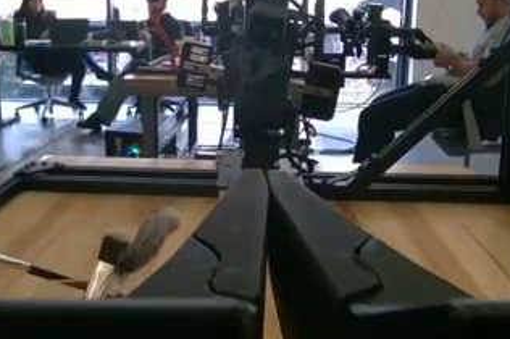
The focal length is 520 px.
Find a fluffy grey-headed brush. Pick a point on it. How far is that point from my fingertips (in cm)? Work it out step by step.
Where the fingertips would meet: pixel (268, 196), depth ≈ 11.0 cm
Fluffy grey-headed brush: pixel (160, 223), depth ≈ 37.3 cm
Forward = object depth - fingertip depth = 37.3 - 11.0 = 26.3 cm
Right of the fingertips ≈ -5.2 cm
Down from the fingertips ≈ 6.5 cm
Total distance = √(forward² + right² + down²) = √(26.3² + (-5.2)² + 6.5²) = 27.6 cm
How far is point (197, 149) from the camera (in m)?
2.79
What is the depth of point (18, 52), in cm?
401.6
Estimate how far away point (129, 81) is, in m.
2.09
